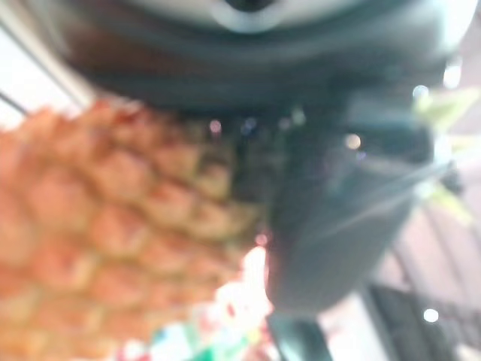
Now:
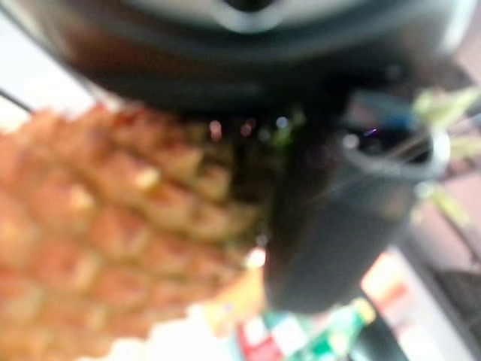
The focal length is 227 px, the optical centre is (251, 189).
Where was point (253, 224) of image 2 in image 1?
moved
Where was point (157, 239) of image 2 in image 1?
moved
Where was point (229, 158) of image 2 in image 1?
moved
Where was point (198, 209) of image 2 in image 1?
moved
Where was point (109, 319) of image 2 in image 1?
moved
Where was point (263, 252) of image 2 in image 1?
moved
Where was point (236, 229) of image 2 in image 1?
moved
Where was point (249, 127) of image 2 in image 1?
moved
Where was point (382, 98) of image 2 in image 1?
moved
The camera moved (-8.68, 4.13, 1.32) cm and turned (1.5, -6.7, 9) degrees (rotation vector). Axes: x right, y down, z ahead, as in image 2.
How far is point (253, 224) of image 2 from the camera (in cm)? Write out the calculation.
In image 1: it moved, so can't triangulate
Depth ≈ 7.3 cm
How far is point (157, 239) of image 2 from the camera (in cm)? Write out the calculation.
In image 1: it moved, so can't triangulate
Depth ≈ 6.2 cm
